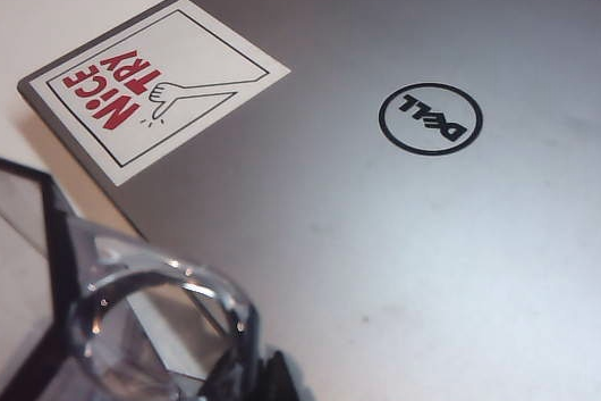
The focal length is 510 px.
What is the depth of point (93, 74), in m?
0.248
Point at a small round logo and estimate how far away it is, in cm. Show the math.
Pixel: (425, 117)
Endpoints: (379, 119), (482, 119)
Span in the image = 482 - 379 = 103 px
True span ≈ 4.0 cm
Distance from the camera = focal length * true span / span in the image = 510 * 4.0 / 103 = 19.8 cm
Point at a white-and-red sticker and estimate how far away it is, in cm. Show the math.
Pixel: (133, 97)
Endpoints: (73, 135), (231, 30)
Span in the image = sqrt((231 - 73)^2 + (135 - 30)^2) = 190 px
True span ≈ 9.0 cm
Distance from the camera = focal length * true span / span in the image = 510 * 9.0 / 190 = 24.2 cm
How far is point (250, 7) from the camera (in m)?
0.268
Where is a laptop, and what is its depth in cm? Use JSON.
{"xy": [380, 122], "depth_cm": 20.8}
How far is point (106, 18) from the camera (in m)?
0.314
